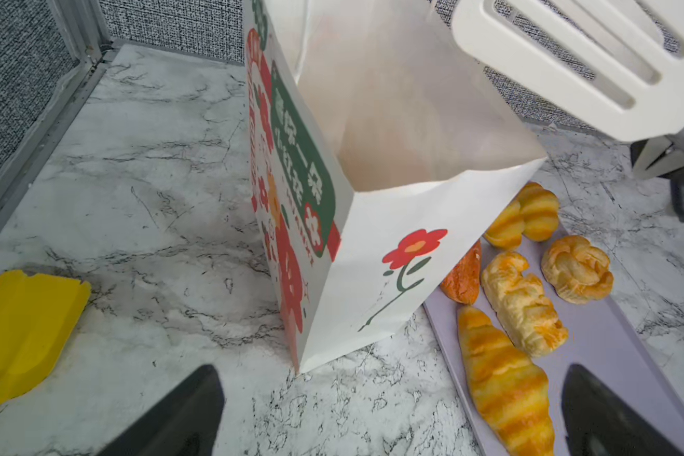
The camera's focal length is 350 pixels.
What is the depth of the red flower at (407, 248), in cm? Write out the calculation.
True span ≈ 3.7 cm
Opposite edges: (384, 262), (444, 229)
Apparent span = √((444 - 384)² + (262 - 229)²) = 68 px
Depth = focal length · true span / apparent span = 350 · 3.7 / 68 = 19.0 cm
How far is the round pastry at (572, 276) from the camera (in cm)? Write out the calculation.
True span ≈ 8.2 cm
Opposite edges: (557, 292), (600, 249)
Apparent span = √((600 - 557)² + (292 - 249)²) = 61 px
Depth = focal length · true span / apparent span = 350 · 8.2 / 61 = 47.0 cm
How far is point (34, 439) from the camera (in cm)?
25.6
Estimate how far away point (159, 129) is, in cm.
43.9
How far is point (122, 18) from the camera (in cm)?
51.8
